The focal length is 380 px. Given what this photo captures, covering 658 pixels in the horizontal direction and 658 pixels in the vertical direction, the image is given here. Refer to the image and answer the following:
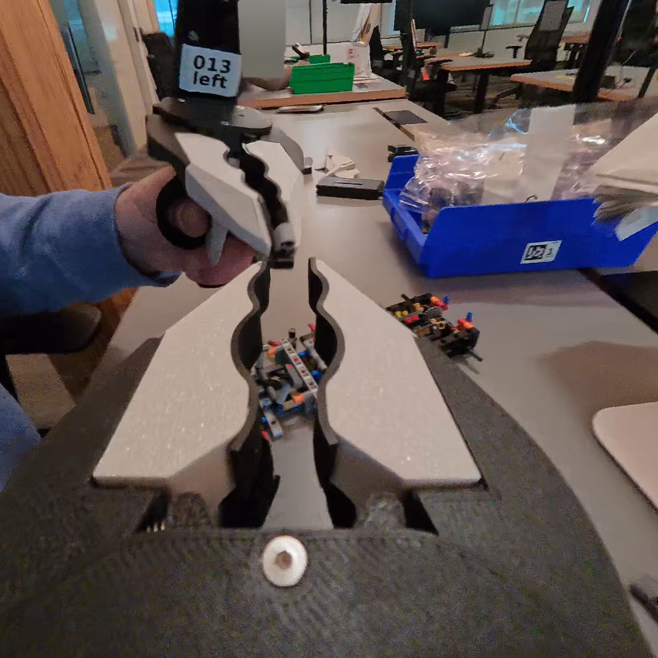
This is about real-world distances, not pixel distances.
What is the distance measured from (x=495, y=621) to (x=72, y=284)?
0.34m

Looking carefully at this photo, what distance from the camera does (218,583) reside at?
4.9cm

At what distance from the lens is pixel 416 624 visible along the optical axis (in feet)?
0.16

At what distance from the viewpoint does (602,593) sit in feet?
0.19

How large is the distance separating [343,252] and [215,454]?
1.706ft

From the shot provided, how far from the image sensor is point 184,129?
0.20m

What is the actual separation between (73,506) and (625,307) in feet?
1.88

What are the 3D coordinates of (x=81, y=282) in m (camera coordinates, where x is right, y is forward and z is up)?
(-0.204, 0.287, 0.039)

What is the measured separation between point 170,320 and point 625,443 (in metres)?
0.44

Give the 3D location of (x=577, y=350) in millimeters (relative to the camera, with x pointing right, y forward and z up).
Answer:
(242, 407, -18)

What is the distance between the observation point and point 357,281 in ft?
1.66

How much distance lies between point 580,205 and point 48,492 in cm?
53.3

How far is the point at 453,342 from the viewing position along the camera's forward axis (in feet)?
1.25

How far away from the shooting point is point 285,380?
32.1 cm

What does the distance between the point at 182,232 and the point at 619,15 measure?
103.1 cm

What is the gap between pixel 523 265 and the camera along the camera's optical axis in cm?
50.6

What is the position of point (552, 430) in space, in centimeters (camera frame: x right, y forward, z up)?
(17.8, 33.7, -7.9)

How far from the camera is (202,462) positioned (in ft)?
0.21
